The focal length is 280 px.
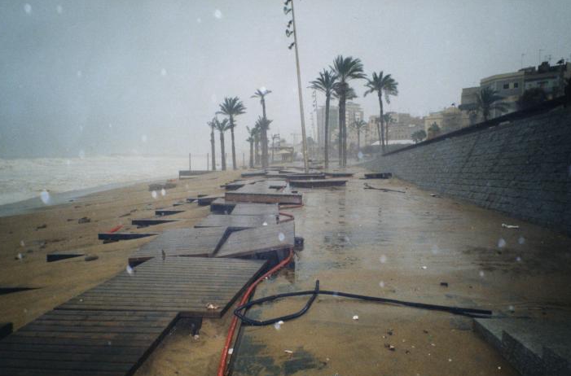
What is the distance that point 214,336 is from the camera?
314 centimetres

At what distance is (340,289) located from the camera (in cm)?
409

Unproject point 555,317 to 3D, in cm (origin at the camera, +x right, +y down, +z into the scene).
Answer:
(314, 151, 321)

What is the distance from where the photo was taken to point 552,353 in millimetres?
1990

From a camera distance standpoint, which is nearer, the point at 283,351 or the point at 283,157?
the point at 283,351

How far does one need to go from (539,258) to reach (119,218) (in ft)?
49.6

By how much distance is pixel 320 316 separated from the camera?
338 centimetres

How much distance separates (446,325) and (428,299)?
59 cm

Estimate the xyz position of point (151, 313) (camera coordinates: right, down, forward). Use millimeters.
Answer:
(-1488, 1403, 3098)

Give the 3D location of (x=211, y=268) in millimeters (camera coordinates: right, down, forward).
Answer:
(-1189, 1289, 4463)

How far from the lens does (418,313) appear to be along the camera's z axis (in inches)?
134

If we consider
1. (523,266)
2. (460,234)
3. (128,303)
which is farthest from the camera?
(460,234)

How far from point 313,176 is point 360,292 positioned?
54.0ft

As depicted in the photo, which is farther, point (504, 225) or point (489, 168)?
point (489, 168)

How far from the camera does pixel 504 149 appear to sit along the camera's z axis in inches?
379

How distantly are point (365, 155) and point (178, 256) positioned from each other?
79.2m

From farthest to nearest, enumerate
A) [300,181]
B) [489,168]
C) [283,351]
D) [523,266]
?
[300,181], [489,168], [523,266], [283,351]

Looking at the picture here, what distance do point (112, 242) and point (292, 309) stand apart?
6.45m

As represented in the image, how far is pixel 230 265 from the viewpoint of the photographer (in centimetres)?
459

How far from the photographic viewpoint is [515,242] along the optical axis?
20.0 ft

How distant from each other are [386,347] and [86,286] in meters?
4.74

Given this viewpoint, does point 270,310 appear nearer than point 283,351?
No

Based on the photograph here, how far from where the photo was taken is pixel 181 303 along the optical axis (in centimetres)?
334
